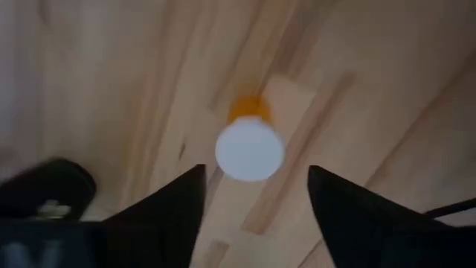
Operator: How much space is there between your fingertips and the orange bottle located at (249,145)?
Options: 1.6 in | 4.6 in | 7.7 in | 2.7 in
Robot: 1.6 in
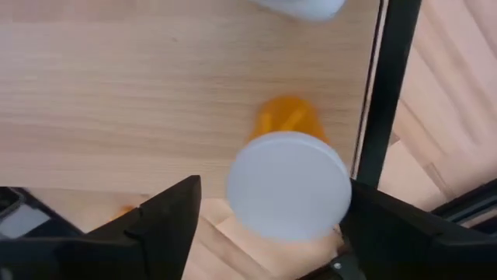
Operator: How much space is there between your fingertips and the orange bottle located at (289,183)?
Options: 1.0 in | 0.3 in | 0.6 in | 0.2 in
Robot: 1.0 in
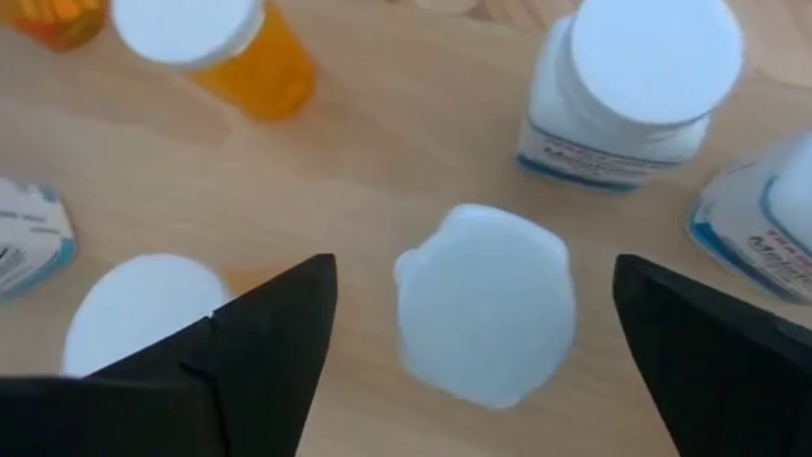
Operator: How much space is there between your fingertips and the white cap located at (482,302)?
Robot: 0.3 in
